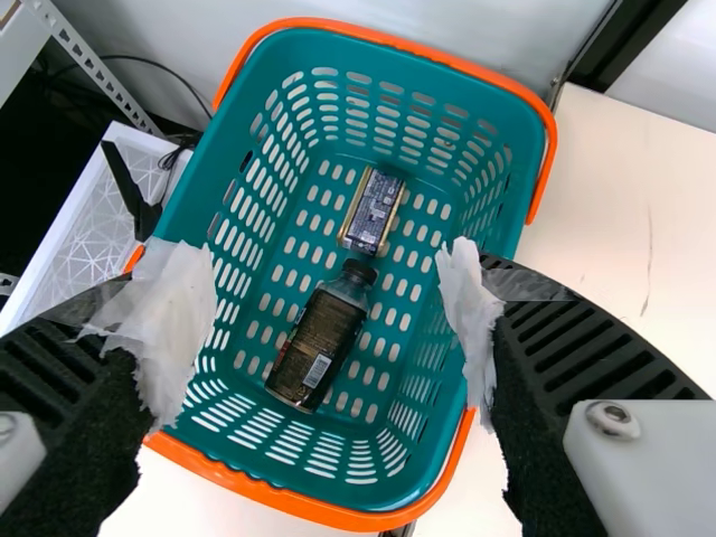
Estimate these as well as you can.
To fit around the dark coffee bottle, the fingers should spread 0.059 m.
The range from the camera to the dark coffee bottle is 0.441 m.
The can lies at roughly 0.492 m from the camera.
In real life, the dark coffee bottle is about 0.166 m long.
